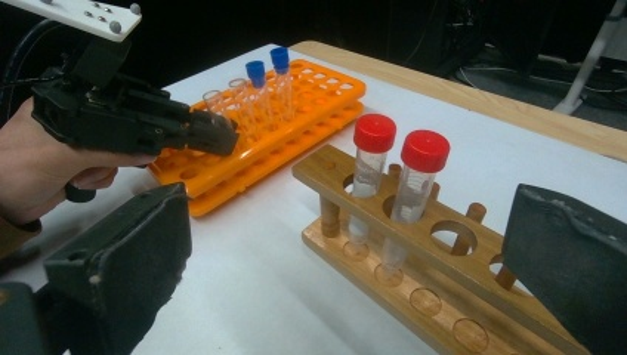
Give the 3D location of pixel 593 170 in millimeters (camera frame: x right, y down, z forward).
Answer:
(271, -7, 306)

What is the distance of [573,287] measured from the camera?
0.215 ft

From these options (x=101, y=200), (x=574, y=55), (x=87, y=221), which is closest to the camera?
(x=87, y=221)

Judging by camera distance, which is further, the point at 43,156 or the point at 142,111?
the point at 142,111

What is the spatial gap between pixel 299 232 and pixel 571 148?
0.975 feet

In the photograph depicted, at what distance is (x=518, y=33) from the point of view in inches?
60.08

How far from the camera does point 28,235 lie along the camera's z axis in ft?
0.836

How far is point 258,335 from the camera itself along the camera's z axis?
0.218 meters

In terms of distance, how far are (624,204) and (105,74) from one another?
424 millimetres

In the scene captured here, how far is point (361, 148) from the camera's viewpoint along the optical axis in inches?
6.41

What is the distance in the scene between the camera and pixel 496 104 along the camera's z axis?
0.441m

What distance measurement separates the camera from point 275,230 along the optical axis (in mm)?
285

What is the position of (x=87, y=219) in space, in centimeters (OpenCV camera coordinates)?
(-21.8, 4.0, 31.0)

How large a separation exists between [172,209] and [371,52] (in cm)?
165.4

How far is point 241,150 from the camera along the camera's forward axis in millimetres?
294

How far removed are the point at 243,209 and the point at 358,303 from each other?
0.456 ft

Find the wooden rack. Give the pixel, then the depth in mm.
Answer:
(414, 244), 163 mm
